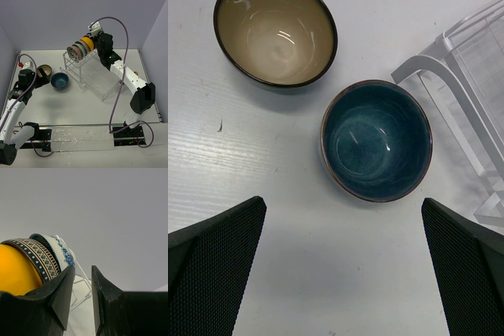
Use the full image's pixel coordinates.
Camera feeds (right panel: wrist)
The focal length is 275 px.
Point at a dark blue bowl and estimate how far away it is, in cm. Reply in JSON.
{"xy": [376, 140], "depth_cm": 37.2}
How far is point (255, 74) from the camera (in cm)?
31.4
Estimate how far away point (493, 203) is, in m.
0.368
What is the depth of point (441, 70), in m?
0.254
